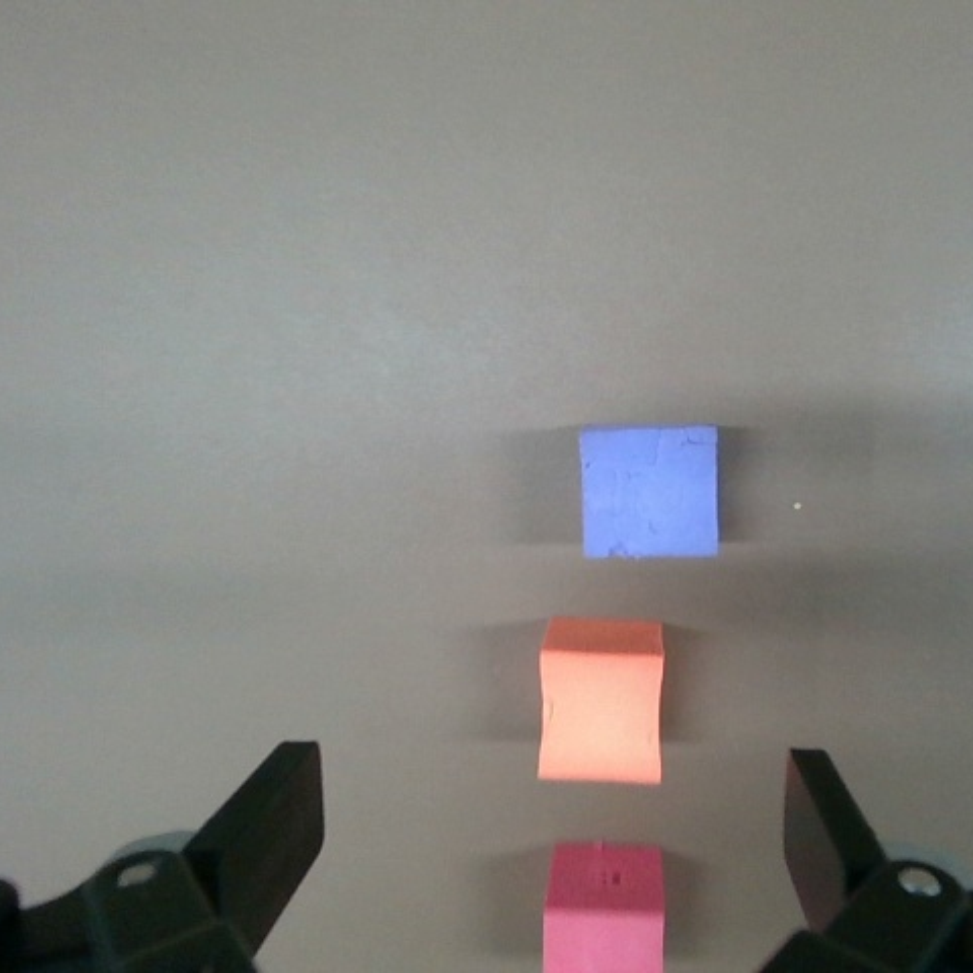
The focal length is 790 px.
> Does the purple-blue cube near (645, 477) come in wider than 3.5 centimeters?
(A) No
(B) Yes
(B) Yes
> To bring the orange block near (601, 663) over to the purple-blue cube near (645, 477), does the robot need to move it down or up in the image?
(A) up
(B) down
(A) up
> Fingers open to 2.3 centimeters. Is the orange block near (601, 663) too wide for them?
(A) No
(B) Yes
(B) Yes
